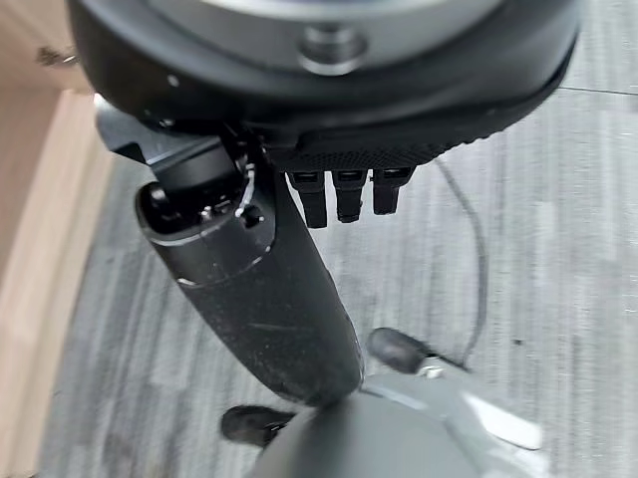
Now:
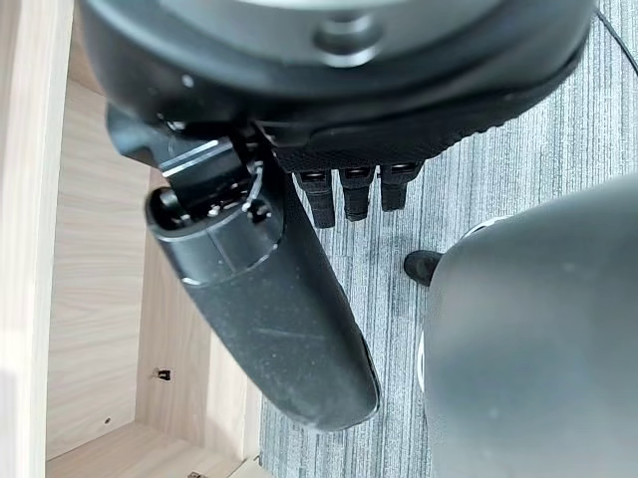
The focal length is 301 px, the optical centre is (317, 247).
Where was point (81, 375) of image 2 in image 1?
out of view
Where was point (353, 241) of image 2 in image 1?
hidden
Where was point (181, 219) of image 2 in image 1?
on the gripper
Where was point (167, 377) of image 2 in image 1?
out of view
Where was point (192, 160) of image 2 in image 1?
moved
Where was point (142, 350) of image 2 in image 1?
out of view
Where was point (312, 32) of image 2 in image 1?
moved
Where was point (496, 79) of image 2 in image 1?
on the gripper
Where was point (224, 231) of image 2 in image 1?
moved
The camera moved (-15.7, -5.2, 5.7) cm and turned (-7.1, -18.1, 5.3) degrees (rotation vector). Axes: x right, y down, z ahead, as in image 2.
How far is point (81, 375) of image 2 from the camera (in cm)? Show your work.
In image 1: out of view, so can't triangulate
Depth ≈ 52.2 cm
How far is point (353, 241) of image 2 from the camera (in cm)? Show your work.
In image 1: hidden, so can't triangulate
Depth ≈ 61.1 cm
